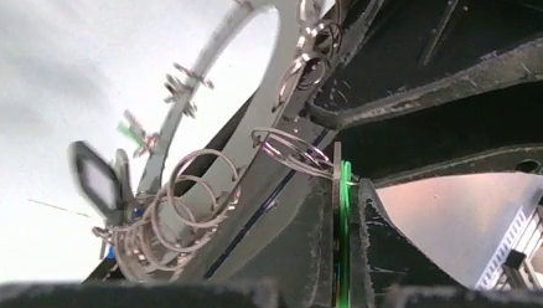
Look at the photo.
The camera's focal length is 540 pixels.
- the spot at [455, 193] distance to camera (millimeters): 685
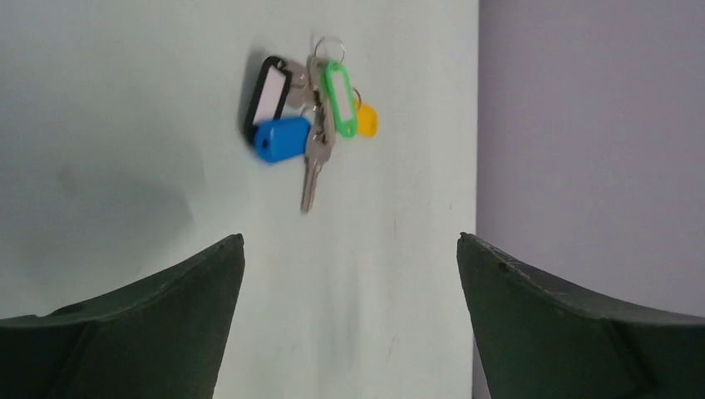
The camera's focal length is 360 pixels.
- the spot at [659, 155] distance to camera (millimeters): 436
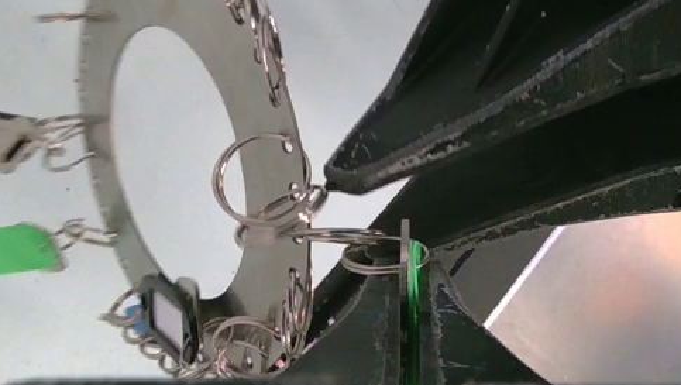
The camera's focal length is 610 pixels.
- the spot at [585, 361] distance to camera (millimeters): 590
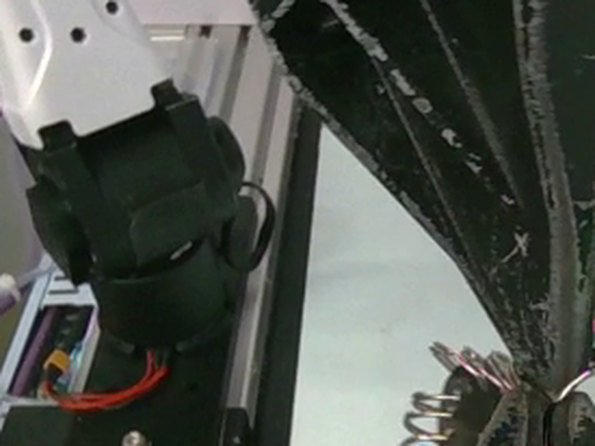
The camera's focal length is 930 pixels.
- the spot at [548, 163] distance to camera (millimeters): 127
